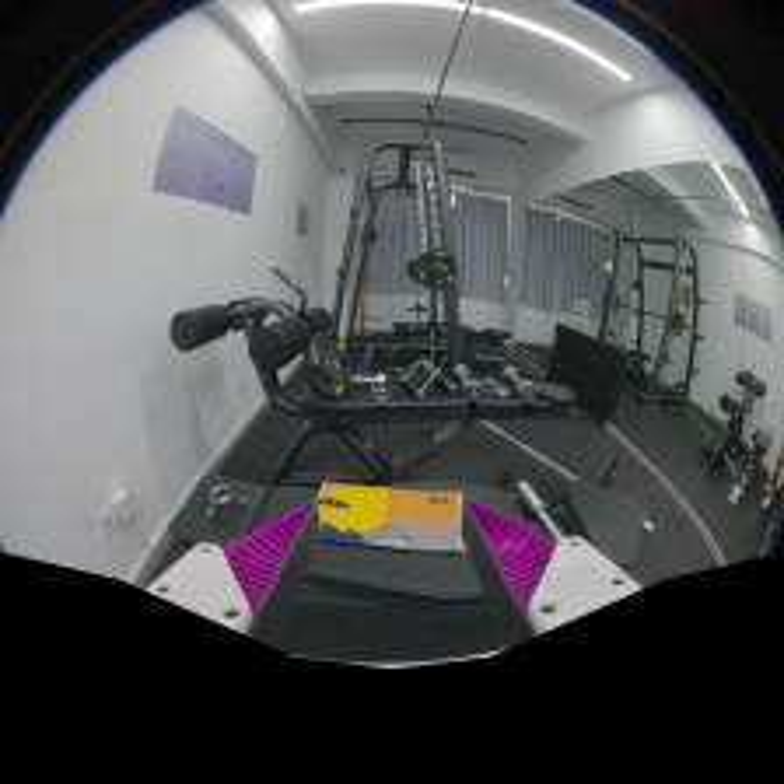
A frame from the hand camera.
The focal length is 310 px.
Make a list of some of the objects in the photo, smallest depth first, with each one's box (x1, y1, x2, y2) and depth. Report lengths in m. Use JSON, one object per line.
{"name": "black foam roller pad", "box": [172, 304, 231, 350], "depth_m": 0.846}
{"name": "black foam roller pad", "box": [248, 315, 312, 371], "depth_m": 0.865}
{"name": "black weight plate", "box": [536, 382, 578, 406], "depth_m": 1.195}
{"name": "chrome dumbbell", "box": [500, 364, 536, 399], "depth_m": 1.268}
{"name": "chrome dumbbell", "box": [480, 374, 511, 399], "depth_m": 1.277}
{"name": "black foam roller pad", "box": [304, 308, 332, 332], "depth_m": 1.285}
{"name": "black flat panel", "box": [546, 326, 623, 424], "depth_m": 2.502}
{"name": "gray curtain", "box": [368, 189, 420, 294], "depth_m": 4.264}
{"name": "gray curtain", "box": [455, 192, 511, 304], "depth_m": 4.426}
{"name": "gray curtain", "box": [522, 206, 612, 318], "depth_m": 4.621}

